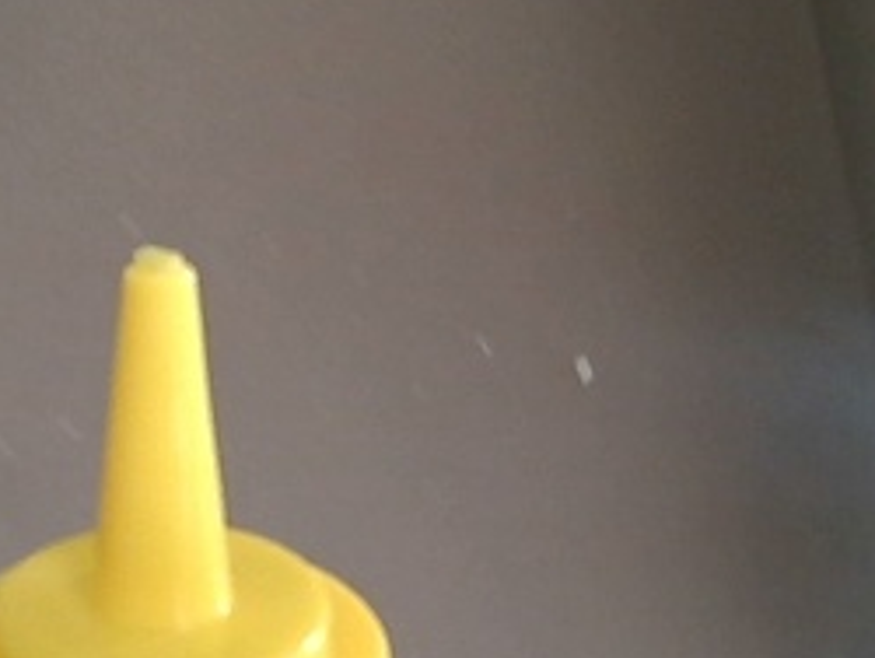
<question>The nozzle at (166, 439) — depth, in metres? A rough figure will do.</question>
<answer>About 0.10 metres</answer>
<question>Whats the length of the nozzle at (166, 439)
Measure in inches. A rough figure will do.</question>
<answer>About 1 inch</answer>
